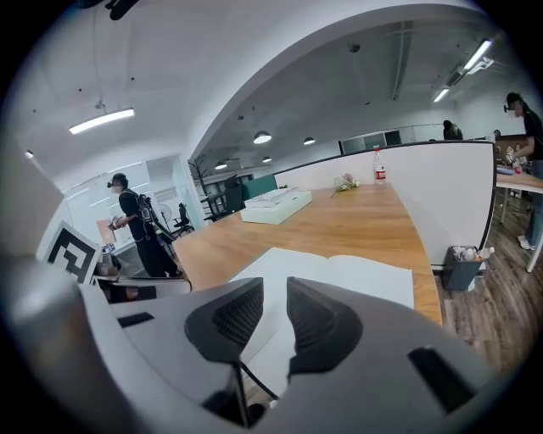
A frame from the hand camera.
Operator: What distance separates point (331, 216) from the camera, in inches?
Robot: That's 16.6 inches.
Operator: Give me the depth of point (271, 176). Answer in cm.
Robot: 130.9 centimeters.
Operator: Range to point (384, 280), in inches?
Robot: That's 5.4 inches.
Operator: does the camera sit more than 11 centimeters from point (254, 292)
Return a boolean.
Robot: false
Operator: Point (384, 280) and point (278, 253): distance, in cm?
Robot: About 21.1 centimeters apart.
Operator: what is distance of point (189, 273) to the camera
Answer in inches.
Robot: Point (189, 273) sits about 11.7 inches away.
